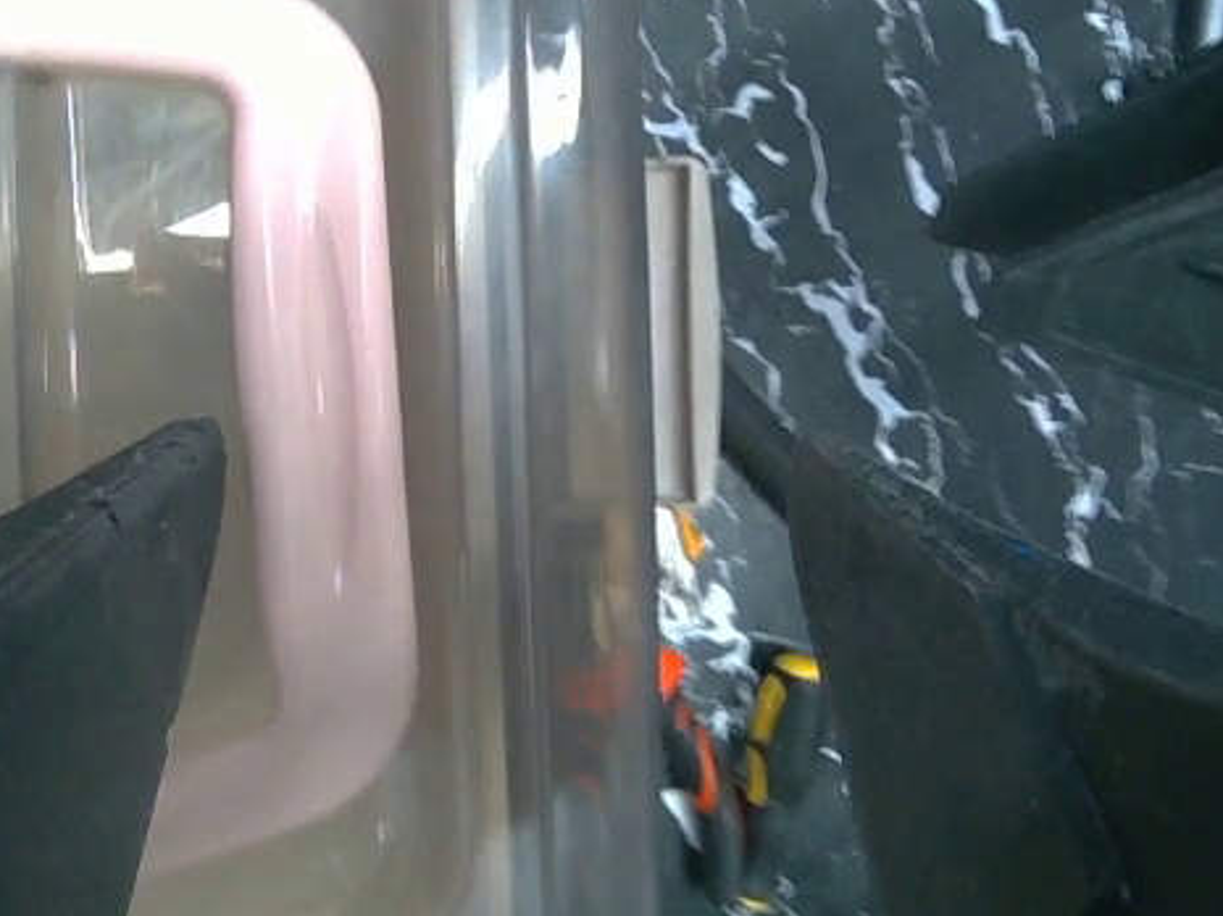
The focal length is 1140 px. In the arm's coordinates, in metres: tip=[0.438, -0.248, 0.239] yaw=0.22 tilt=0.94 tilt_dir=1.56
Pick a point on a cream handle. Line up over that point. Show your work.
Cream handle: at (316, 338)
Spot straight below the gripper: (298, 395)
Gap right in the image ≈ -0.023 m
Gap up in the image ≈ 0.015 m
Image right, in the arm's axes = (cos(yaw), sin(yaw)) = (cos(0.22), sin(0.22)) = (0.976, 0.218)
Image up, in the arm's axes = (-sin(yaw), cos(yaw)) = (-0.218, 0.976)
Move = gap right × image right + gap up × image up = -0.023 × (0.976, 0.218) + 0.015 × (-0.218, 0.976) = (-0.026, 0.010) m
New position = tip + move = (0.438, -0.248) + (-0.026, 0.010) = (0.412, -0.238) m
Length of the move = √((-0.026)² + 0.010²) = 0.028 m
Lined up already (within 0.02 m)? 0.028 ≥ 0.02, so no
